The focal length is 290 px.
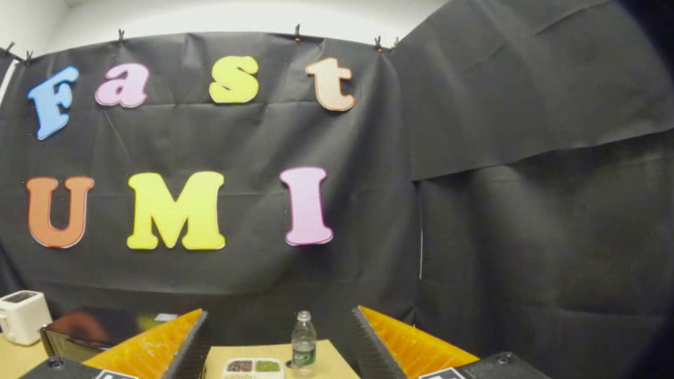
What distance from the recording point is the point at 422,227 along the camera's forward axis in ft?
3.42

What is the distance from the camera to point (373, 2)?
1341mm

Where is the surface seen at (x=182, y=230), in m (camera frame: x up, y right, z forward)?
(-0.158, -0.514, 0.843)

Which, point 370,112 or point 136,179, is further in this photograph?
point 370,112

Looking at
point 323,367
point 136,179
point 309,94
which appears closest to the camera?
point 323,367

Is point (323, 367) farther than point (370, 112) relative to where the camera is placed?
No

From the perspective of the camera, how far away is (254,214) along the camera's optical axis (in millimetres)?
923

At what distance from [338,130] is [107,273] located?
1.03m

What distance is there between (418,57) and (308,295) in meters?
1.10

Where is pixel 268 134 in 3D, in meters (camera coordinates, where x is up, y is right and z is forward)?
(0.224, -0.236, 0.969)

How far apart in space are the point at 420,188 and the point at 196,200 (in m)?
0.81

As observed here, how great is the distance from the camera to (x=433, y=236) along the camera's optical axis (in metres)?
0.96

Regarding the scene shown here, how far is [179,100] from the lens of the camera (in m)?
0.89

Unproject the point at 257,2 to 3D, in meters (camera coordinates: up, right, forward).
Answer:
(1.143, -0.335, 1.157)

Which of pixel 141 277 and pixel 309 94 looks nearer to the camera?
pixel 141 277

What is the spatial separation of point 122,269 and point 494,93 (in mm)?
1331

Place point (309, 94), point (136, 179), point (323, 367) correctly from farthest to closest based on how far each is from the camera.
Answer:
point (309, 94), point (136, 179), point (323, 367)

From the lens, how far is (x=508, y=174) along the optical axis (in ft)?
2.10

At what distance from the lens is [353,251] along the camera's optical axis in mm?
1002

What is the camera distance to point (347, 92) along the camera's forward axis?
3.540ft

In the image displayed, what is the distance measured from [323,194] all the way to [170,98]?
704 mm

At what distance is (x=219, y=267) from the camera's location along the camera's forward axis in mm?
859

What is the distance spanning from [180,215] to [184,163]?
204 mm
